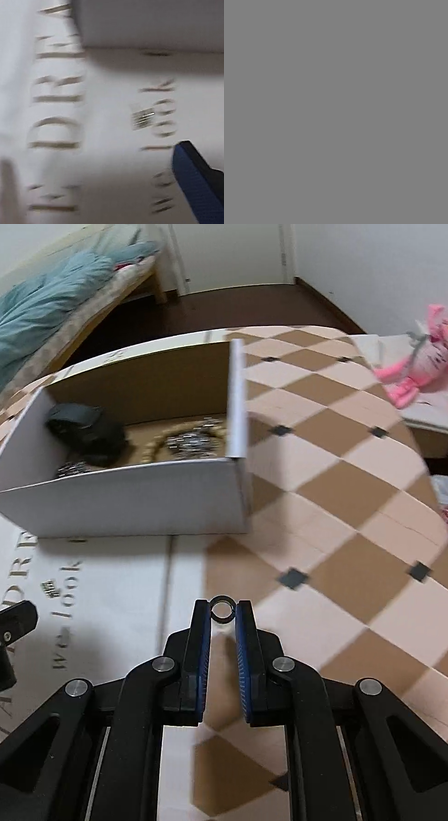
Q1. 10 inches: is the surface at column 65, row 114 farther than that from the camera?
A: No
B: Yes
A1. A

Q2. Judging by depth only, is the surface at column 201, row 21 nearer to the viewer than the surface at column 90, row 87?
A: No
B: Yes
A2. B

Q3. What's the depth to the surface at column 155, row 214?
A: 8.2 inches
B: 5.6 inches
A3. B

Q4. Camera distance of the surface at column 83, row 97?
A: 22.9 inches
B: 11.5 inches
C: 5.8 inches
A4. C

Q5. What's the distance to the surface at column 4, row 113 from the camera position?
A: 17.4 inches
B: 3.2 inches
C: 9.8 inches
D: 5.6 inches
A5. D

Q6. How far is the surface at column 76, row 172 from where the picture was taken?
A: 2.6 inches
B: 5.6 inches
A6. B

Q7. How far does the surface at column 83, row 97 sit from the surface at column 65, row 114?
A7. 0.6 inches.

